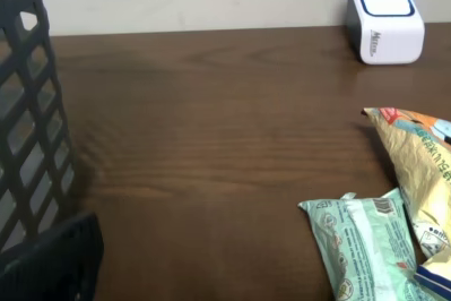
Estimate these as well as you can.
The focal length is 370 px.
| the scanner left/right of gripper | Right |
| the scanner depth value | 47.1 centimetres |
